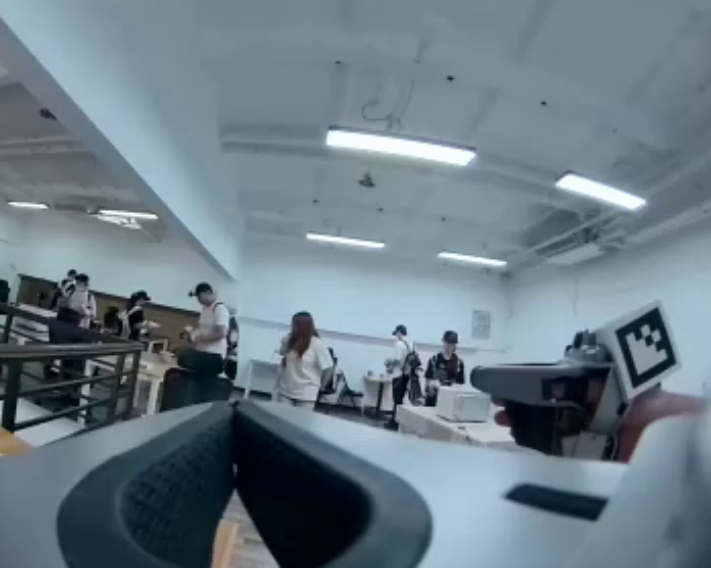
(1) Find the distance between the surface at (240, 213) and the camera. Use centimetres. Digits only.
Solution: 499
(2) Say the depth of the surface at (92, 197). Use centimetres. Digits only.
Solution: 423
(3) Depth to the surface at (235, 229), please. Use centimetres. Digits only.
Solution: 488
(4) How far is the surface at (289, 162) from me, looking through this camera? Use centimetres. Digits only.
Solution: 384
(5) Which sits further from the lens, the surface at (389, 150) or the surface at (45, 188)?
Solution: surface at (45, 188)
